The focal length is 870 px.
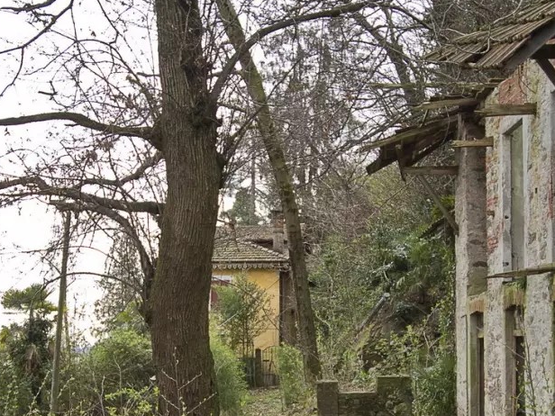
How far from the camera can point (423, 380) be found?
14.4 m

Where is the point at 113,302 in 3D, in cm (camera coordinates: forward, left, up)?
(2172, 416, -242)

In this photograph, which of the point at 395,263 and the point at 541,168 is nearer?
the point at 541,168

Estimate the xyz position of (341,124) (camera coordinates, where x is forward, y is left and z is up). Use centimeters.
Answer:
(1309, -93, 120)

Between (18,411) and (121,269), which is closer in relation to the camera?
(121,269)

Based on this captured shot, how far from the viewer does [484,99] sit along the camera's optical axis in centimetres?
1296

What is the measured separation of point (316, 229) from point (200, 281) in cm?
1390

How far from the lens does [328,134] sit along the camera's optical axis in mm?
13158

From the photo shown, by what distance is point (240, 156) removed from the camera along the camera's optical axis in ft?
55.5

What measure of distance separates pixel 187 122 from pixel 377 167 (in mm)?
5325

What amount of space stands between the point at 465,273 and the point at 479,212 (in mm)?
1010

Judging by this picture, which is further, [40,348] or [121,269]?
[40,348]

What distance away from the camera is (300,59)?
36.2ft

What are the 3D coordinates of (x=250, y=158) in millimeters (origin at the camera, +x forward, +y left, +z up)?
(17433, 542, 947)

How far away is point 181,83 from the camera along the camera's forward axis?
1066cm

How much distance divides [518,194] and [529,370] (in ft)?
8.63

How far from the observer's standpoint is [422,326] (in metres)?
18.0

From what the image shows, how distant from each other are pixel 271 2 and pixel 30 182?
3530 millimetres

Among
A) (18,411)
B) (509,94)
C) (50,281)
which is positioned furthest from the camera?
(18,411)

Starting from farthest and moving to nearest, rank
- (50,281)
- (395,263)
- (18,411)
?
(395,263) → (18,411) → (50,281)

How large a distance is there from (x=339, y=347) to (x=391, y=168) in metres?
6.68

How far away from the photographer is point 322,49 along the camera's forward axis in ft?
35.7

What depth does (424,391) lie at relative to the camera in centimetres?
1434
